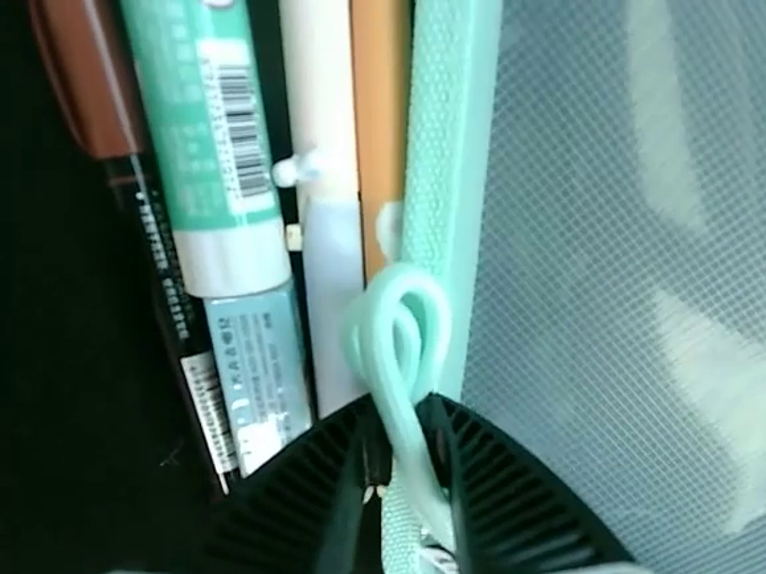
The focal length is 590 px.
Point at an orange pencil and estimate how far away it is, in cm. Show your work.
Position in the image: (380, 118)
Edges: (356, 140), (405, 140)
Size in the image = 405 - 356 = 49 px
Physical size: about 1.1 cm
Distance = focal length * physical size / size in the image = 590 * 1.1 / 49 = 13.2 cm
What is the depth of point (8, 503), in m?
0.156
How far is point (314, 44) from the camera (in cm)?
12.1
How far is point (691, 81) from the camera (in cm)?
14.1
